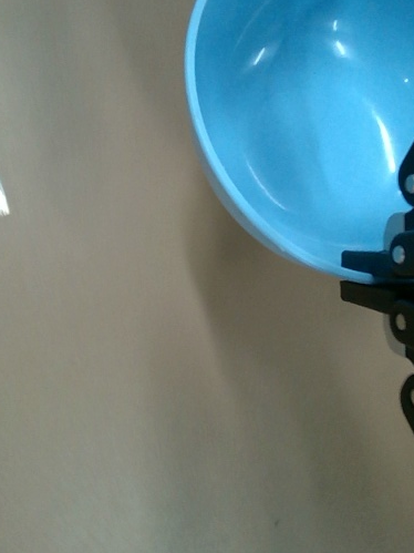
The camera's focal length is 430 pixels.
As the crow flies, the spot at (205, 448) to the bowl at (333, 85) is 20 centimetres.
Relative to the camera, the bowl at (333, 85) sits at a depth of 17 centimetres.
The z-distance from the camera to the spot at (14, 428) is 22 centimetres.
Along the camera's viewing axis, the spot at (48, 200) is 23 centimetres out.
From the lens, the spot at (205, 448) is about 25 centimetres away.
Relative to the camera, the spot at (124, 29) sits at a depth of 25 centimetres.
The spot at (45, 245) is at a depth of 23 centimetres.
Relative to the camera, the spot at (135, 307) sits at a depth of 24 centimetres.
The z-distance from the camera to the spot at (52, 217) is 23 centimetres.
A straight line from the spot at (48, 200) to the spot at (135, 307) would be 8 centimetres long.
